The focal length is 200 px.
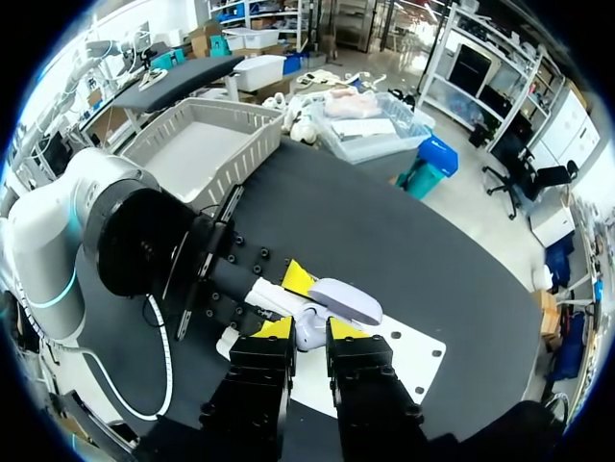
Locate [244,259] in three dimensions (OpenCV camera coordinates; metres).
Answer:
(-0.046, 0.012, 0.134)

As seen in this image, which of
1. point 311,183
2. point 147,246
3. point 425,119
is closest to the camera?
point 147,246

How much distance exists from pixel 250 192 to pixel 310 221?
12.0 centimetres

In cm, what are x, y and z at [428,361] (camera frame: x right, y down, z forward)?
(16.9, 17.4, 22.2)

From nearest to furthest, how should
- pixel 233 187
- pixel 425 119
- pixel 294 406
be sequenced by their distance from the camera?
pixel 233 187 < pixel 294 406 < pixel 425 119

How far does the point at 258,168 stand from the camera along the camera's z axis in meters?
0.360

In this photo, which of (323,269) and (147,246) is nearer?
(147,246)

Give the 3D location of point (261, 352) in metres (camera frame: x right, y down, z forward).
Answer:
(-0.021, 0.047, 0.075)

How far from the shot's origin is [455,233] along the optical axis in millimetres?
323

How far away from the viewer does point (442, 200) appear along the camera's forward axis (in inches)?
53.38

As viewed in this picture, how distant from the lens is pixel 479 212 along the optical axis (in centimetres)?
133.9

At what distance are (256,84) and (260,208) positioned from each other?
57.08 inches

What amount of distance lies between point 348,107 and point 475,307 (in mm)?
723

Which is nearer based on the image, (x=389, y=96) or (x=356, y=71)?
(x=389, y=96)

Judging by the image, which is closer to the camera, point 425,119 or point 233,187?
point 233,187

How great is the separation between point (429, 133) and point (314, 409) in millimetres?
769

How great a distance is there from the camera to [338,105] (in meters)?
0.616

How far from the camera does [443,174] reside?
1006 mm

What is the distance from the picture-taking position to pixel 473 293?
10.80 inches

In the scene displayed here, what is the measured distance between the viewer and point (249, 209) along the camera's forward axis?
320 mm

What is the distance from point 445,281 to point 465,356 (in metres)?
0.144

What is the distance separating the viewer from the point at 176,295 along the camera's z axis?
12.0 cm

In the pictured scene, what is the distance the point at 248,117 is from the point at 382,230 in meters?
0.357
